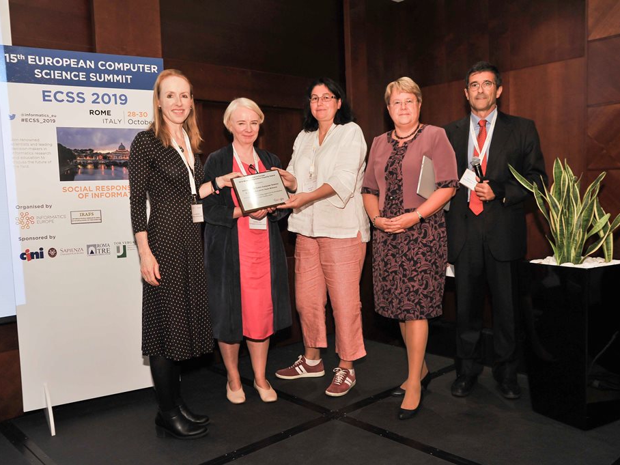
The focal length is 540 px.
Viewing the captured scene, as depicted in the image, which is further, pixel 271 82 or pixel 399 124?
pixel 271 82

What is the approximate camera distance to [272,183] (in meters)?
2.89

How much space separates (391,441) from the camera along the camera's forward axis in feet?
8.55

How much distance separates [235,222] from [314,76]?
6.38ft

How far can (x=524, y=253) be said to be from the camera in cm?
312

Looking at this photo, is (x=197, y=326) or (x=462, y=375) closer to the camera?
(x=197, y=326)

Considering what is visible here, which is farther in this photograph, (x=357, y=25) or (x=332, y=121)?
(x=357, y=25)

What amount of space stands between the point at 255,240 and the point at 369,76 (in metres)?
2.19

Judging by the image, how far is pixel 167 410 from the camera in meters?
2.66

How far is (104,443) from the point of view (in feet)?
8.83

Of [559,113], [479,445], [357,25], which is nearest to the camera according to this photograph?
[479,445]

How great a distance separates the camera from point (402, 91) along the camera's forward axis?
9.15ft

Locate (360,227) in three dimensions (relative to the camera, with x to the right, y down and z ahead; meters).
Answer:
(0.31, -0.03, 3.27)

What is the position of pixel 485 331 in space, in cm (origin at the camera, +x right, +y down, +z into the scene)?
(131, 74, 400)

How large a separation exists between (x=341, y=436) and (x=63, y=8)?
2.89m

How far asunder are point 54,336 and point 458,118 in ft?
10.7

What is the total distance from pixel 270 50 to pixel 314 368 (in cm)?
240

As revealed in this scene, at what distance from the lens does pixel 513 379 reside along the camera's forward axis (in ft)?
10.3

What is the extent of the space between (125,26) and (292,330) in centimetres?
254

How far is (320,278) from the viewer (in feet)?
11.3

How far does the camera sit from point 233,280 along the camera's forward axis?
2981mm

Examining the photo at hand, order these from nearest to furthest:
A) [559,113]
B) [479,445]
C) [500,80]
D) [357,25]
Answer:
1. [479,445]
2. [500,80]
3. [559,113]
4. [357,25]

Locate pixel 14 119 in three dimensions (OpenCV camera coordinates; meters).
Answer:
(-1.55, -0.60, 2.83)
